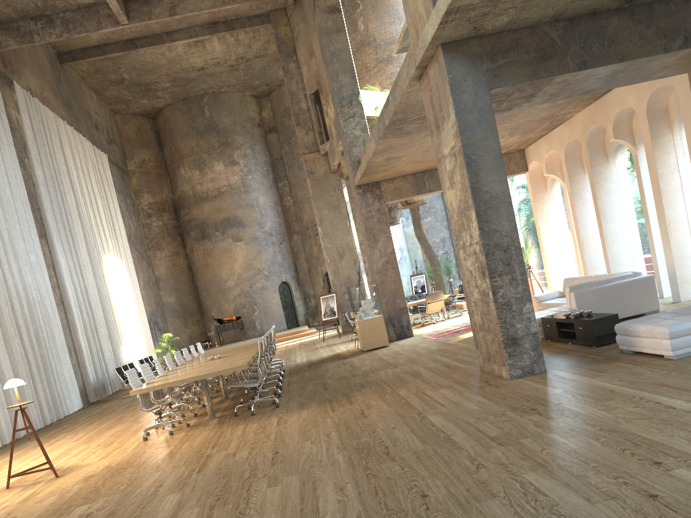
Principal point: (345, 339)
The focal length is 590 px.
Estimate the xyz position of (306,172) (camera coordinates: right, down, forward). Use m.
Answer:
(-1.40, -5.90, 20.97)

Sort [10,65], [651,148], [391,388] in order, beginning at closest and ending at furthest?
[391,388], [651,148], [10,65]

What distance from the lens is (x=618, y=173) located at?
31.7 m

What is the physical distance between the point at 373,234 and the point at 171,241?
16.4 m

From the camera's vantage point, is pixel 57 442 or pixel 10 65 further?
pixel 10 65

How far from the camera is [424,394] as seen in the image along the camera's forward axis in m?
7.14

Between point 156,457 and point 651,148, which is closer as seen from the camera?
point 156,457

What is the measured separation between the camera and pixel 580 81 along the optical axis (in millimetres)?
7186

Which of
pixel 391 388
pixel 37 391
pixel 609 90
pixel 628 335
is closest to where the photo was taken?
pixel 628 335

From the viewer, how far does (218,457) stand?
6.30 meters

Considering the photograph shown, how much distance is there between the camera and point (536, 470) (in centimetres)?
386

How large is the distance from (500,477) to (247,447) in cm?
333

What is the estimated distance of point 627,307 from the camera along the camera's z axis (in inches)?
368

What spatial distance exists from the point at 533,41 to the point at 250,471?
5.58 metres

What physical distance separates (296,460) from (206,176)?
940 inches

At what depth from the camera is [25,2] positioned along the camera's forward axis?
525 inches

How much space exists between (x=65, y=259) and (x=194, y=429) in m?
10.1

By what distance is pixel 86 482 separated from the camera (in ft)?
21.5

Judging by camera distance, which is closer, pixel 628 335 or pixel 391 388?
pixel 628 335

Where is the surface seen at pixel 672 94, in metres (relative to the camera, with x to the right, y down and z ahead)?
(5.28, -3.95, 9.58)

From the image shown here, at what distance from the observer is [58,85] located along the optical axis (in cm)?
1957

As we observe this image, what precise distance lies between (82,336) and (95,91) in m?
13.0

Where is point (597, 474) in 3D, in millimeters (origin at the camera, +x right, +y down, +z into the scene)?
(1517, 815, 3569)
